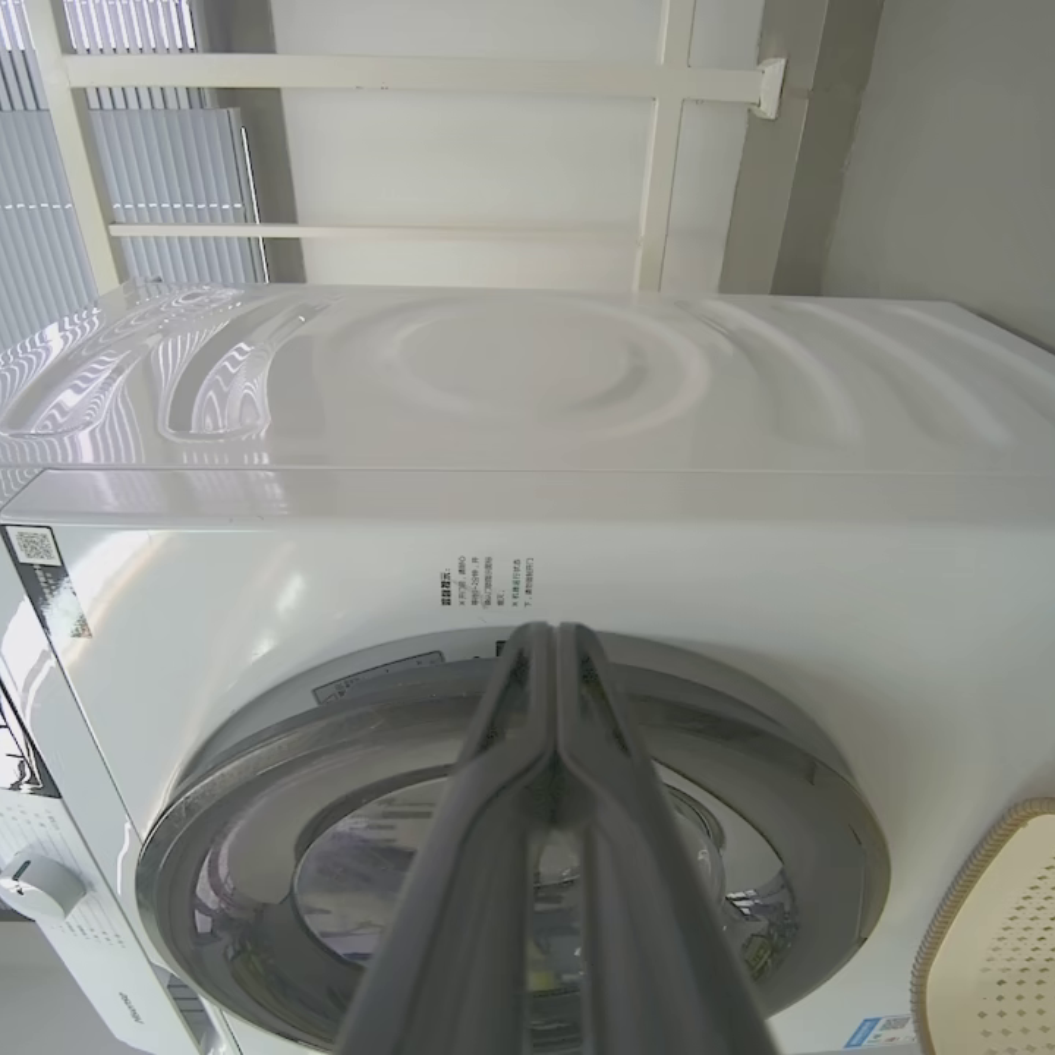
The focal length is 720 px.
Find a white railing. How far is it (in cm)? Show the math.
Location: (667, 82)
Edges: (57, 145), (677, 145)
Size in the image = 677 - 57 = 620 px
Physical size ≈ 75.3 cm
Distance from the camera = focal length × physical size / size in the image = 720 × 75.3 / 620 = 87.4 cm
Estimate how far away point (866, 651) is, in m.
0.374
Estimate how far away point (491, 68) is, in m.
0.860
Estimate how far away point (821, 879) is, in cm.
42.2
